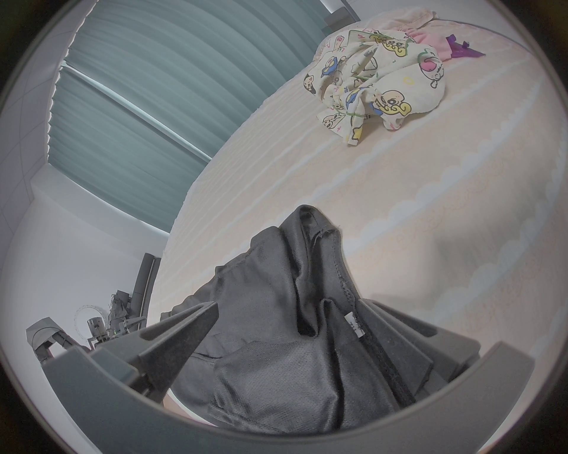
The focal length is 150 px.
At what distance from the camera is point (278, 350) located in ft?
0.35

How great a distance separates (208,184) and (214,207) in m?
0.34

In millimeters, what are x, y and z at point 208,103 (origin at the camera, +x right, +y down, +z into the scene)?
(-659, -1090, 1032)

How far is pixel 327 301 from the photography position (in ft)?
0.36

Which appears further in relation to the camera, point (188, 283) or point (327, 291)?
point (188, 283)

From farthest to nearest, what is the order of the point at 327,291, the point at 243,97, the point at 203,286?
the point at 243,97, the point at 203,286, the point at 327,291

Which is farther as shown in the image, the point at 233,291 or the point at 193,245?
the point at 193,245

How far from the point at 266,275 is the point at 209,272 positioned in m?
0.20

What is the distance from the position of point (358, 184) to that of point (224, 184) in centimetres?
42.6

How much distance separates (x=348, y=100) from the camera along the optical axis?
142mm

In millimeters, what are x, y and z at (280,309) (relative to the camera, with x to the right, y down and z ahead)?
(-2, 66, 114)

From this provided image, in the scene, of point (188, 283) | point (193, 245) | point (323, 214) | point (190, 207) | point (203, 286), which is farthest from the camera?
point (190, 207)

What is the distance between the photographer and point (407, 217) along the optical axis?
102 mm

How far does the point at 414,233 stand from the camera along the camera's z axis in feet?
0.31

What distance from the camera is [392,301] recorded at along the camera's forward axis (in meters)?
0.09

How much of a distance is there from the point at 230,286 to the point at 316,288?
0.357 ft

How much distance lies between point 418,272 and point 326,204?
11.0 cm

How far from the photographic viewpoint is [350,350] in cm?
8.3

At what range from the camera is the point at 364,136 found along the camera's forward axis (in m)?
0.16

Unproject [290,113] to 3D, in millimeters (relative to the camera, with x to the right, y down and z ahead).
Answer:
(19, -328, 380)

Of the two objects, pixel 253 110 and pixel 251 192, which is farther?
pixel 253 110

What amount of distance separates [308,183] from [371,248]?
11.7cm

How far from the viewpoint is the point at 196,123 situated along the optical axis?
1149 millimetres
